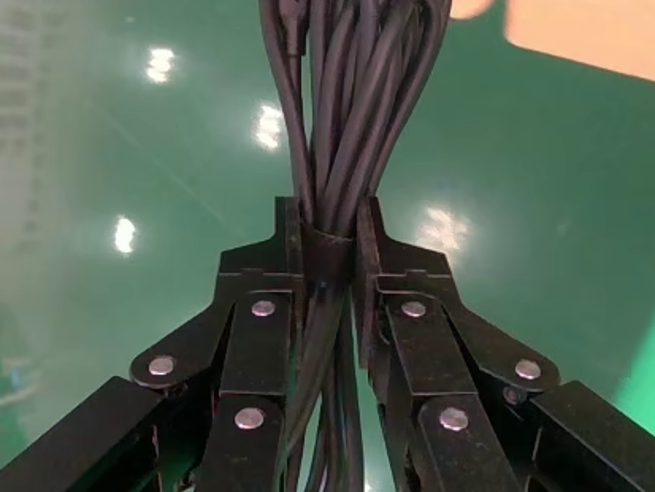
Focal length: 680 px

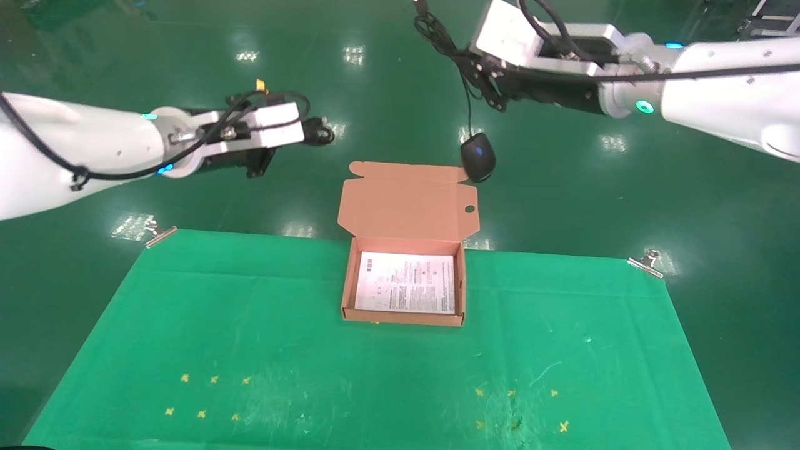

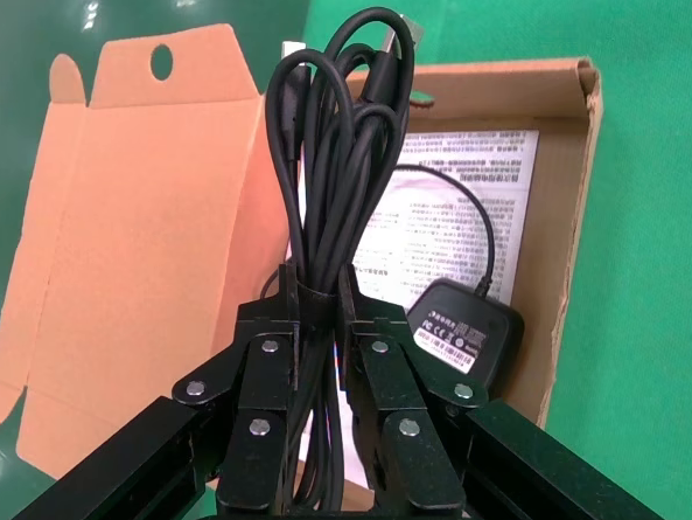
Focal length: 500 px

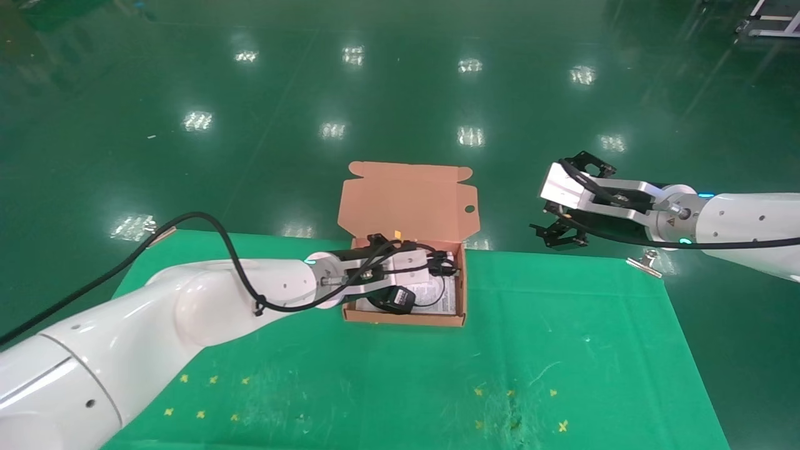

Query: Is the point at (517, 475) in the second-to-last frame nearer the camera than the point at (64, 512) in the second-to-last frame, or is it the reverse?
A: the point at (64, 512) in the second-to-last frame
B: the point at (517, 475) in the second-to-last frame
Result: A
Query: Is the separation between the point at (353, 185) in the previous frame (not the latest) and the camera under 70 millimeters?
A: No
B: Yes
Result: A
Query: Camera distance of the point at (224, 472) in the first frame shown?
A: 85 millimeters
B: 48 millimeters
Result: A
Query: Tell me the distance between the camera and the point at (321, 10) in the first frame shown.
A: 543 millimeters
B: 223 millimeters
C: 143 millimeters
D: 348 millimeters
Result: C
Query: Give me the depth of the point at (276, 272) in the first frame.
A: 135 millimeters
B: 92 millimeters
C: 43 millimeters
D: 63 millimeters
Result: A
